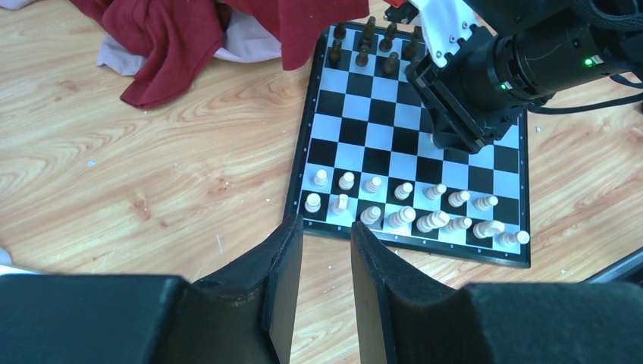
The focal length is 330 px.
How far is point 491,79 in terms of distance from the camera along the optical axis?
0.814ft

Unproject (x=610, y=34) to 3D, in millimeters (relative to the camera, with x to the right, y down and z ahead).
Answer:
(157, -83, 179)

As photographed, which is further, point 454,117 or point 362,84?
point 362,84

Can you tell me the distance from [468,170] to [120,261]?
1.312 ft

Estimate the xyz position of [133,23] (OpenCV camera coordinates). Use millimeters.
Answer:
(-198, -165, 330)

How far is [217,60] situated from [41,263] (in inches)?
11.70

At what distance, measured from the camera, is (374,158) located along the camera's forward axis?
38.1 cm

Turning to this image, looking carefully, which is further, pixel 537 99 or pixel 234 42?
pixel 234 42

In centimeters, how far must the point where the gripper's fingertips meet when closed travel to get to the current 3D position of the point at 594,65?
18.6

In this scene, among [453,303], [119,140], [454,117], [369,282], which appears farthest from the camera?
[119,140]

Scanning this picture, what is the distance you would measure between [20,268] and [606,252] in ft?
2.120

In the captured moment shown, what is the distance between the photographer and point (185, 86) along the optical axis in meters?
0.383

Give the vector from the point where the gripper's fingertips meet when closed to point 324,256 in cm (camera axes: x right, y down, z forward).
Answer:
(-0.3, 6.1, 21.3)

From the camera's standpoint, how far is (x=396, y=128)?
1.291 feet

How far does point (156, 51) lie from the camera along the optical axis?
34.3 cm

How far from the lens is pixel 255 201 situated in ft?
1.220

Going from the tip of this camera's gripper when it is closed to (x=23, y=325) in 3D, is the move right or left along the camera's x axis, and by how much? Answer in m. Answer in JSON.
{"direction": "left", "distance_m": 0.028}

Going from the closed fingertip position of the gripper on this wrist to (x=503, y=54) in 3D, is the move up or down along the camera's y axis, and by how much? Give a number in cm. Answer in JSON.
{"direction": "up", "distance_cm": 11.3}

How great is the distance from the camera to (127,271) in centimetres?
34.0

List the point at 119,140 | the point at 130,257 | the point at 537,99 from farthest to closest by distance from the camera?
1. the point at 119,140
2. the point at 130,257
3. the point at 537,99

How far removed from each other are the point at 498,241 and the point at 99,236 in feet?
1.435

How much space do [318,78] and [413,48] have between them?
126mm

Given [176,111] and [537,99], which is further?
[176,111]

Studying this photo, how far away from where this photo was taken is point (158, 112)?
1.276 ft

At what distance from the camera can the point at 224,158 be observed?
1.252 ft

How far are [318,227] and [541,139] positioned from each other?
0.315 m

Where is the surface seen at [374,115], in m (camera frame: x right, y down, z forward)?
(0.057, -0.084, 0.396)
